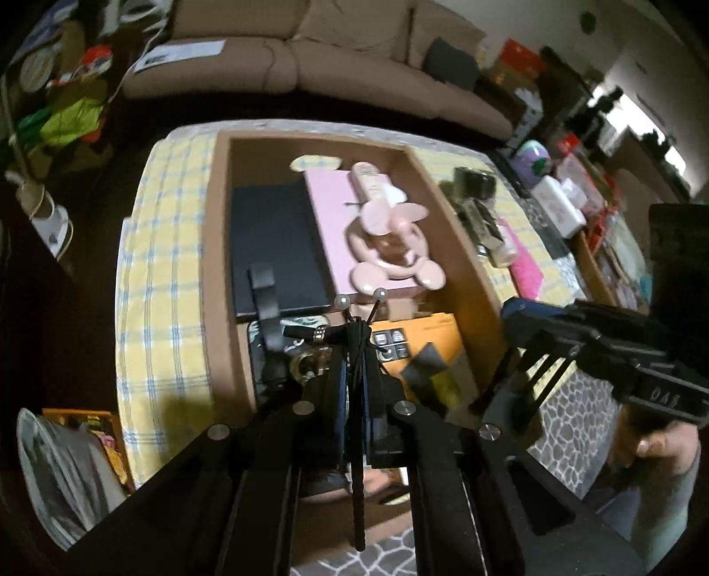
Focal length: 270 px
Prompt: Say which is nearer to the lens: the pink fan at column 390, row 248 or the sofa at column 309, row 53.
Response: the pink fan

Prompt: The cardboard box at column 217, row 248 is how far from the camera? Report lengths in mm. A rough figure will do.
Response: 165 mm

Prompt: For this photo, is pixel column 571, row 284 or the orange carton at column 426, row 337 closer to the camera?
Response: the orange carton at column 426, row 337

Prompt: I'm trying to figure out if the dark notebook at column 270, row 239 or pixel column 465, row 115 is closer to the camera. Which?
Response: the dark notebook at column 270, row 239

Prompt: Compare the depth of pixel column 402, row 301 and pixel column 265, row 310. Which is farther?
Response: pixel column 402, row 301

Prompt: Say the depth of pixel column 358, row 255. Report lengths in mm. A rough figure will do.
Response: 252 mm

